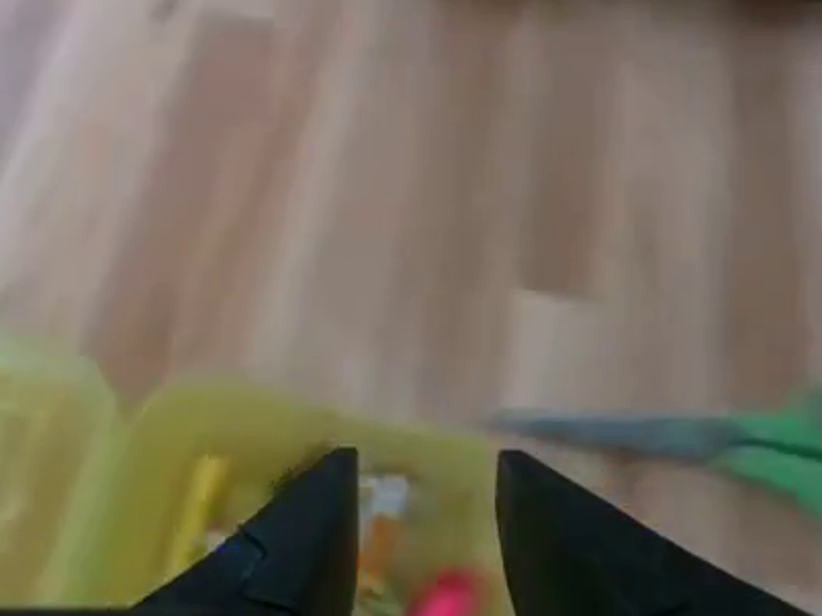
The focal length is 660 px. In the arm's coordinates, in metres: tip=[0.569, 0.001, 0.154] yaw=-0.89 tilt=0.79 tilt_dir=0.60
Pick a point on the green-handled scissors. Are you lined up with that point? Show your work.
Green-handled scissors: at (784, 449)
Going straight down, the gripper lands at: (379, 586)
Gap right in the picture ≈ 0.158 m
Gap up in the picture ≈ 0.051 m
Picture right, in the arm's axes = (cos(yaw), sin(yaw)) = (cos(-0.89), sin(-0.89)) = (0.629, -0.777)
Picture up, in the arm's axes = (-sin(yaw), cos(yaw)) = (0.777, 0.629)
Move = gap right × picture right + gap up × picture up = 0.158 × (0.629, -0.777) + 0.051 × (0.777, 0.629) = (0.139, -0.091) m
Target = tip + move = (0.569, 0.001) + (0.139, -0.091) = (0.708, -0.090) m
Length of the move = √(0.139² + (-0.091)²) = 0.166 m
Lined up (within 0.02 m)? 0.166 ≥ 0.02, so no
